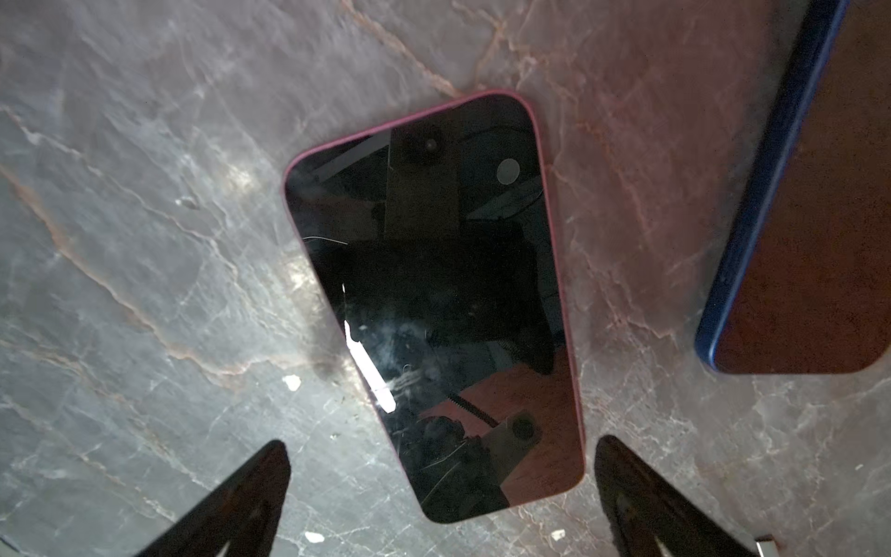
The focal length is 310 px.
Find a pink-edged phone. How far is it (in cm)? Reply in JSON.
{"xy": [419, 207], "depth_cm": 9.0}
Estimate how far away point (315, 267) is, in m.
0.094
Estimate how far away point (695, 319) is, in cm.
11.7
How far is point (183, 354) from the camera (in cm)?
10.9
